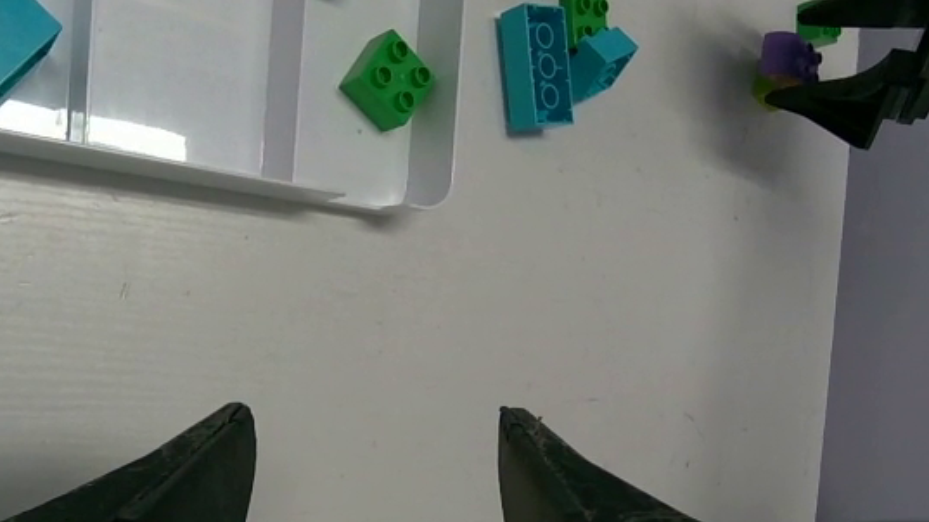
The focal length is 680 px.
[request] Tell me if the fingertips are on the left or right side of the white tray at pixel 194,70 as seen in the image.
[reply] Right
[request] In the picture, is the white tray at pixel 194,70 further left or further right than the green lego at pixel 390,80?
[reply] Left
[request] Is it true that advancing the gripper 20 inches would make its fingertips overshoot the green lego at pixel 390,80? (Y/N)
[reply] Y
[request] Suppose the gripper extends 10 inches forward. Do the fingertips end up short of the point level with the white tray at pixel 194,70? (Y/N)
[reply] N
